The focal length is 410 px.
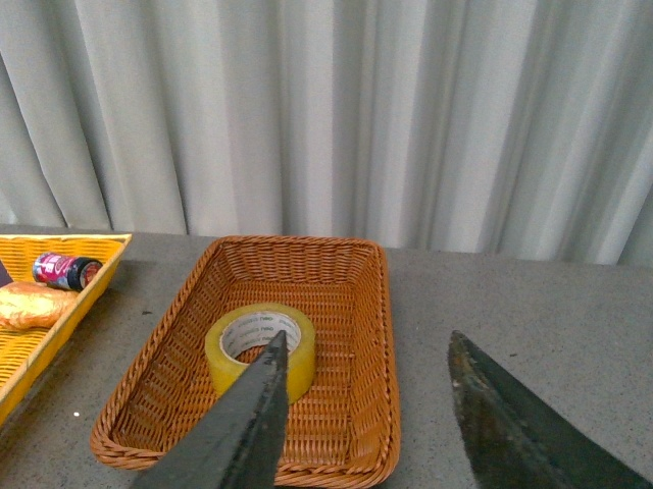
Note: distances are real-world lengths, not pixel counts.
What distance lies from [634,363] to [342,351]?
343 millimetres

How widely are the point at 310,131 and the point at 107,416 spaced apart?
18.03 inches

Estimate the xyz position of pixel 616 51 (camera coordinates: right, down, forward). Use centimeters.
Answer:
(37.0, -25.4, 51.5)

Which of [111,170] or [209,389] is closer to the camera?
[209,389]

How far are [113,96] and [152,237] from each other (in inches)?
9.65

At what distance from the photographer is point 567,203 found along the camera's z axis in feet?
2.056

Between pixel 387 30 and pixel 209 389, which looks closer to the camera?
pixel 209 389

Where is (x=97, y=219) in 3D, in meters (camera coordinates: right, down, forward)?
(-0.421, -0.055, 0.739)

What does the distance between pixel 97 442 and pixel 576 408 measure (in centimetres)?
44.6

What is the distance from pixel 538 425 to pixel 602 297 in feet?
2.081

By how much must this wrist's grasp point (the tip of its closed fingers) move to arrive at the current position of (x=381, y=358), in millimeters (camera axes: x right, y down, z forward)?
(45, 83, 294)

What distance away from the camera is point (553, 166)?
614 mm

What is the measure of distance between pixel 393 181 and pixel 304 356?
368 millimetres

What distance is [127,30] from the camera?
54.9 centimetres

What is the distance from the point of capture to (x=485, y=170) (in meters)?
0.621

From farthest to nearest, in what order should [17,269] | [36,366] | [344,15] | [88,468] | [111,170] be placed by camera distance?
[111,170]
[17,269]
[344,15]
[36,366]
[88,468]

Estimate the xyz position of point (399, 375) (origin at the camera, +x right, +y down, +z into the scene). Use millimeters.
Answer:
(80, 140, 450)

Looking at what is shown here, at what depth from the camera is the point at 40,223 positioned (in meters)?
0.745

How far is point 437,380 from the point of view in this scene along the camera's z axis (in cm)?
44.5

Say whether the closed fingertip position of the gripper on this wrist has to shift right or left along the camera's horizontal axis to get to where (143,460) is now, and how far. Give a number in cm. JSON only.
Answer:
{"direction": "left", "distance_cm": 14.2}

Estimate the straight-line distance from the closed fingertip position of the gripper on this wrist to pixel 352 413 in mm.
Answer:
322

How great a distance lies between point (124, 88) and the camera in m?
0.585

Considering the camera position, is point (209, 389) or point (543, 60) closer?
point (209, 389)

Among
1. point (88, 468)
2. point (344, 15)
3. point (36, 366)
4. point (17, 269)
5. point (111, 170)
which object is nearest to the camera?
point (88, 468)

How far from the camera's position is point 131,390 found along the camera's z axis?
1.148 ft

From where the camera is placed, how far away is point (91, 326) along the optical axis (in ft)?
1.712

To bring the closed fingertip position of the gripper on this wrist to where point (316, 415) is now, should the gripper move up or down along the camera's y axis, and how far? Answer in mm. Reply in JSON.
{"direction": "down", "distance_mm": 138}
